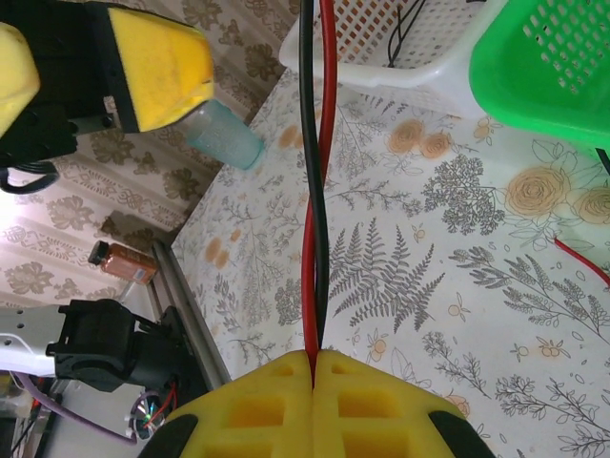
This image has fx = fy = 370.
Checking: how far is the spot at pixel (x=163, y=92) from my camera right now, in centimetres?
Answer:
roughly 17.3 centimetres
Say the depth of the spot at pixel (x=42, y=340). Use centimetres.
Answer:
roughly 37.2 centimetres
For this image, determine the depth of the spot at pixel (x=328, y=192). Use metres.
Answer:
roughly 0.428 metres
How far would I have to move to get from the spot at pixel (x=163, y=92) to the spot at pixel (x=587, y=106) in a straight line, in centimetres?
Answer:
roughly 27.7 centimetres
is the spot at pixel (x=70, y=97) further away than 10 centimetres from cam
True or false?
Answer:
true
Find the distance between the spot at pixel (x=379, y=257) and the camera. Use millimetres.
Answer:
roughly 338 millimetres
